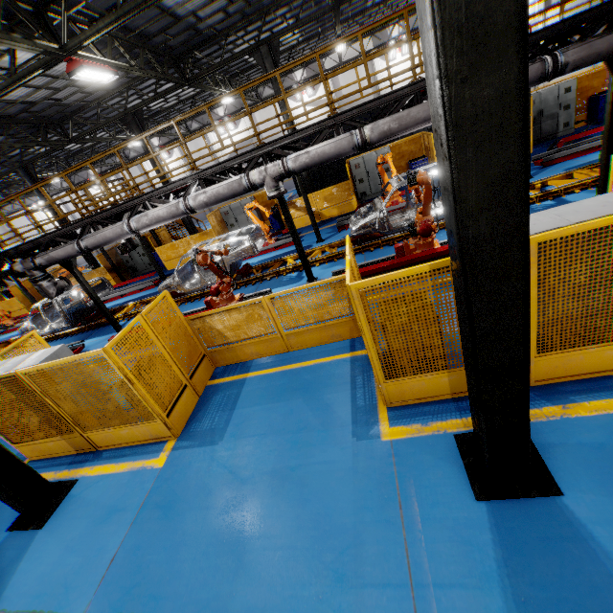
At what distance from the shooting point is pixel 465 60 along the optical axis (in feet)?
5.44

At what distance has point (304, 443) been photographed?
4797 millimetres

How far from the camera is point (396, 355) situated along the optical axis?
434 cm

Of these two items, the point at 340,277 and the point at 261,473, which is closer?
the point at 261,473

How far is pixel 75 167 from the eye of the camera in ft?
29.5

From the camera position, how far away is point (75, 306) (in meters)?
13.1

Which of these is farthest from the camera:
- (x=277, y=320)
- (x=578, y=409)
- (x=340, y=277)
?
(x=277, y=320)

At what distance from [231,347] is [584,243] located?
638 cm

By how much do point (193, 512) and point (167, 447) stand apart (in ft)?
5.56

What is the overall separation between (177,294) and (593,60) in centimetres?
1362

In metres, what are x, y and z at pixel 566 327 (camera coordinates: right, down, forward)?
(3.39, 0.27, 3.99)

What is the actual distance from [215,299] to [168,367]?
3.58m

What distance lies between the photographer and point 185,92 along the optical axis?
20578mm

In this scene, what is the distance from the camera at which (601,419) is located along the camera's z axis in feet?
12.0

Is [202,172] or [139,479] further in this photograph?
[202,172]

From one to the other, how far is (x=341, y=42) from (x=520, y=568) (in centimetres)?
937

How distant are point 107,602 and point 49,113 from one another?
66.4 feet

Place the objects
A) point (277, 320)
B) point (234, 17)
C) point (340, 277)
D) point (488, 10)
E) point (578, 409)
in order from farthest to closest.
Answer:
1. point (234, 17)
2. point (277, 320)
3. point (340, 277)
4. point (578, 409)
5. point (488, 10)

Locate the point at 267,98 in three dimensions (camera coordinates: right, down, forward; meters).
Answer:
(-3.50, -18.79, 27.64)

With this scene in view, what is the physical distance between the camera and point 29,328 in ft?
46.0

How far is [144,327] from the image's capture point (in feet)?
19.0

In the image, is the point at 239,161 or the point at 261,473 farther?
the point at 239,161

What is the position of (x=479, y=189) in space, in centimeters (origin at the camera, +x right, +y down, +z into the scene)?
(111, -75, 197)
